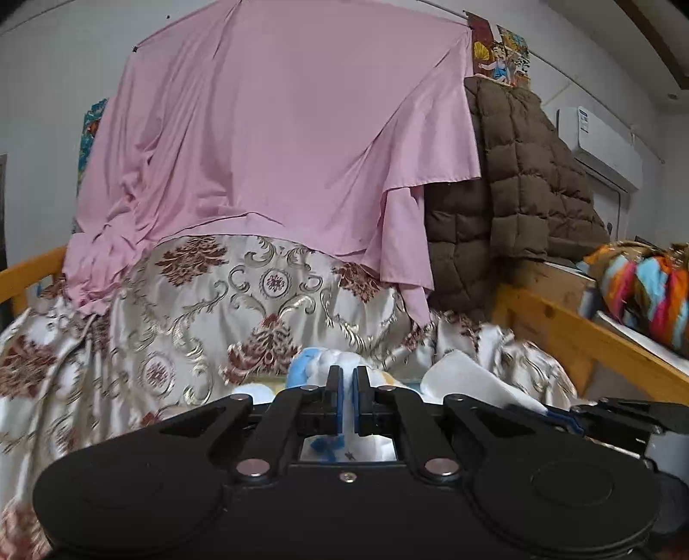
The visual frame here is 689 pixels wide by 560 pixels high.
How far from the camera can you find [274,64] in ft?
2.689

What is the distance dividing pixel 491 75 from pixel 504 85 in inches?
19.05

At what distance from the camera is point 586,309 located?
0.506m

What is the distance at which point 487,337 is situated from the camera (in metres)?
0.587

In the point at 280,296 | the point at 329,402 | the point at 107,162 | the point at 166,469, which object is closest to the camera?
the point at 166,469

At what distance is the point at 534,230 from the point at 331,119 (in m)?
0.693

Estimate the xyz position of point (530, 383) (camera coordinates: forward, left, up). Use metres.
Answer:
(0.455, -0.296, -0.138)

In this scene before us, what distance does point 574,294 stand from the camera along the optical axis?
52.9cm

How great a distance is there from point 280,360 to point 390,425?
0.482 meters

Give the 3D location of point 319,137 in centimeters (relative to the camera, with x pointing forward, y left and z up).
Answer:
(91.4, 9.1, 50.1)

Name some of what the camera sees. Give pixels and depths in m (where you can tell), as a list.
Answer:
- wooden bed rail (581, 336): 0.475 m
- striped colourful cloth (646, 289)
- brown quilted coat (526, 180): 0.587 m
- pink sheet (275, 137): 0.878 m

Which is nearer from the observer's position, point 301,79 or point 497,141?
point 497,141

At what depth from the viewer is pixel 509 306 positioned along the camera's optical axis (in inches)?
26.54

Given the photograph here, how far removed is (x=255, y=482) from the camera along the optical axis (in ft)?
0.184

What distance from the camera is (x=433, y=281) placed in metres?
0.768

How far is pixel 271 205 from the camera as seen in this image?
900 mm

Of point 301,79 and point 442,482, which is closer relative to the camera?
point 442,482

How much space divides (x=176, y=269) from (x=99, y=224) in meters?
0.458
